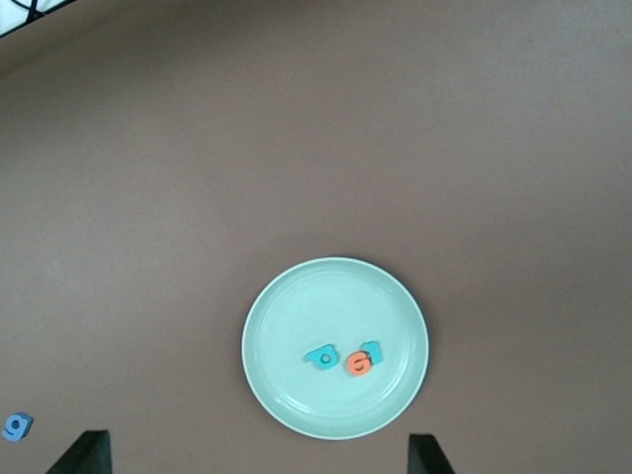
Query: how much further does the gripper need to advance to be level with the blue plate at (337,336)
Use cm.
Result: 39.3cm
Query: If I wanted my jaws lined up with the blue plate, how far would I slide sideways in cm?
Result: 5.8cm to the right
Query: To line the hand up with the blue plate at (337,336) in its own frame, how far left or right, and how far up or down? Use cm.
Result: 5.8cm to the right, 7.0cm down
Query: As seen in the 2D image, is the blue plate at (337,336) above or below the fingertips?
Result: above
